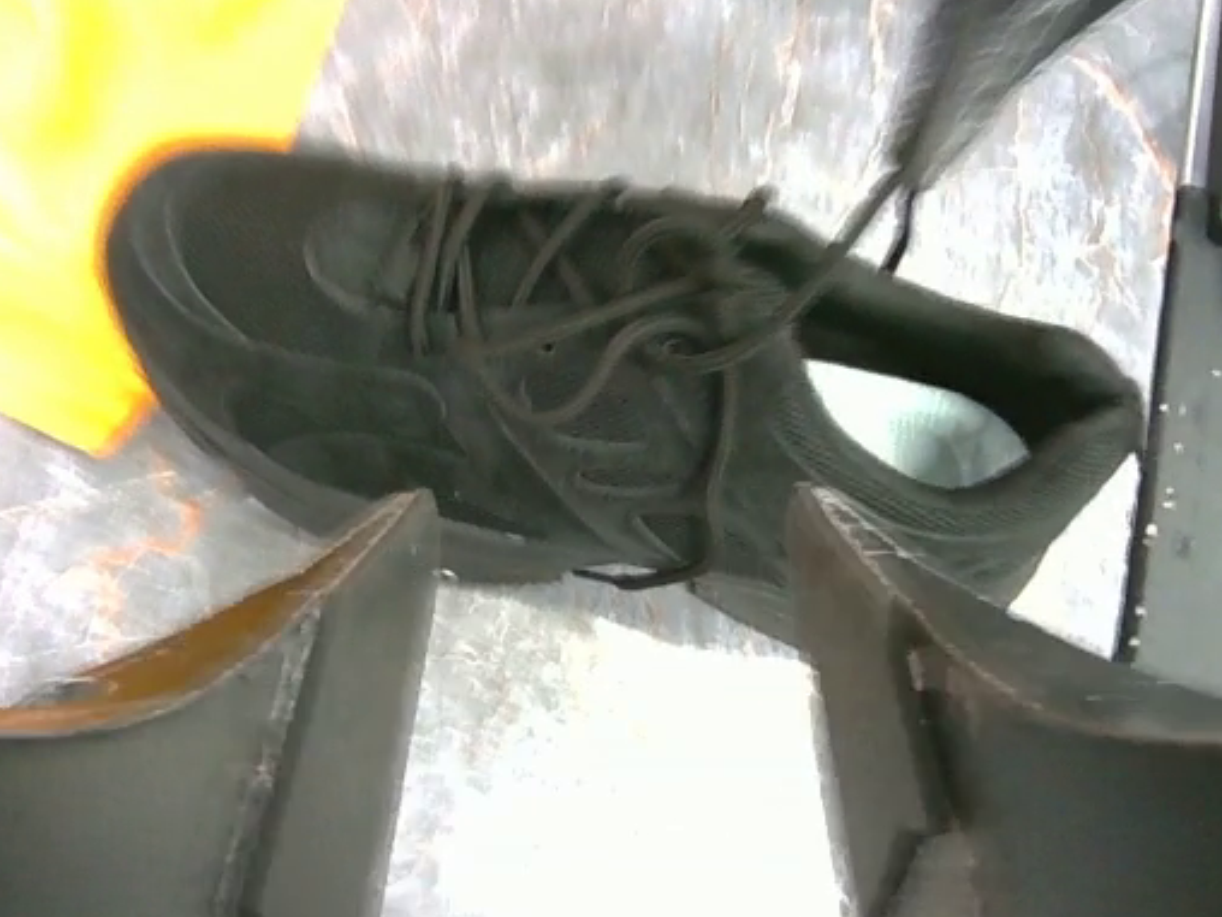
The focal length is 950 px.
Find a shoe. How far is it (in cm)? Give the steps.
Pixel: (564, 357)
Endpoints: (110, 290), (1105, 479)
Span in pixels = sqrt((1105 - 110)^2 + (479 - 290)^2) = 1013 px
True span: about 24.6 cm
Depth = focal length * true span / span in pixels = 950 * 24.6 / 1013 = 23.1 cm
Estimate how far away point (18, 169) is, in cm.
26.1
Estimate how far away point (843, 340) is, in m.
0.27
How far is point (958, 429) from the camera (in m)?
0.28
